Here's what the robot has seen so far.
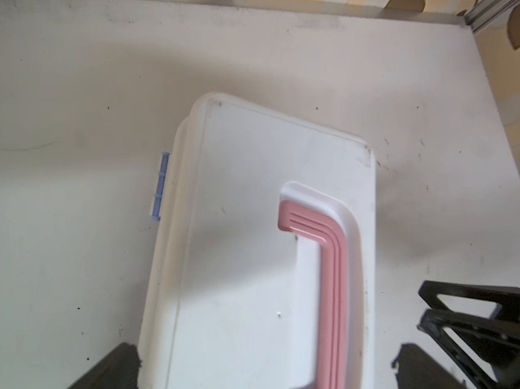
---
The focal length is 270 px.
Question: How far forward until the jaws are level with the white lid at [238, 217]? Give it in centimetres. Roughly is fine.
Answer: 7 cm

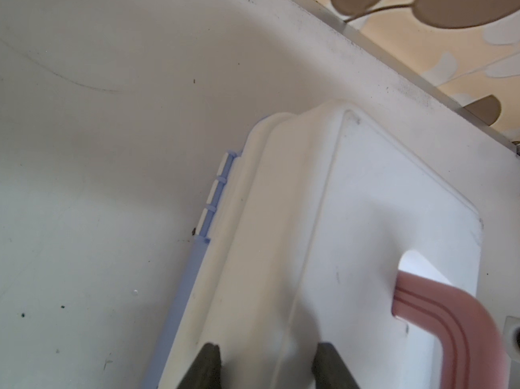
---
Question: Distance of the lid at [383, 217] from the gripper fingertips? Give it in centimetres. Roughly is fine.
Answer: 7 cm

